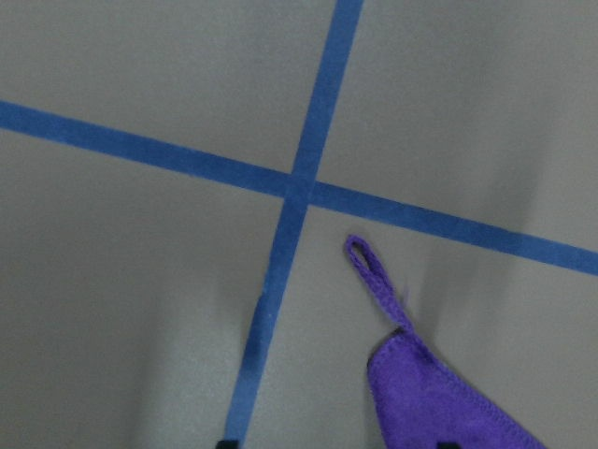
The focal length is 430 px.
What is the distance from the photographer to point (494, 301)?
0.620 feet

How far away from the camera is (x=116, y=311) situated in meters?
0.18

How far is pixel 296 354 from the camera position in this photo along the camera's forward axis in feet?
0.61

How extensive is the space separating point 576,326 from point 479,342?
0.05 metres

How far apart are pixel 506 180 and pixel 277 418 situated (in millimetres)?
142

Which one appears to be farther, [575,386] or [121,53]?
[575,386]

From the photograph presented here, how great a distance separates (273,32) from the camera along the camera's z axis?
0.537 ft

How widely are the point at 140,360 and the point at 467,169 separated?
0.16 meters

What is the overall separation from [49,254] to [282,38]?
12.4cm

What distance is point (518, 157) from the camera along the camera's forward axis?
179 mm

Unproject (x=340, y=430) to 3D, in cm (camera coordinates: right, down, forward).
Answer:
(1.8, 9.3, 19.3)

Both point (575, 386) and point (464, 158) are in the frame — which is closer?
point (464, 158)

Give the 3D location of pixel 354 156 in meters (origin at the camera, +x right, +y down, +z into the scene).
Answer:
(0.022, -0.027, 0.174)

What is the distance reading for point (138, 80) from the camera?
0.16 metres

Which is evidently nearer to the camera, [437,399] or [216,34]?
[216,34]

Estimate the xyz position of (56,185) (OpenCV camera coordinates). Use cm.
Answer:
(-9.4, -1.4, 16.7)

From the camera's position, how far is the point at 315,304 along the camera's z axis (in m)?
0.18

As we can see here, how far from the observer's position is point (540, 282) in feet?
0.62

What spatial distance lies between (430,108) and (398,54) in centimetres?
2.5

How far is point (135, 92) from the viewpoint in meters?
0.16

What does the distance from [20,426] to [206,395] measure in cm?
7.9
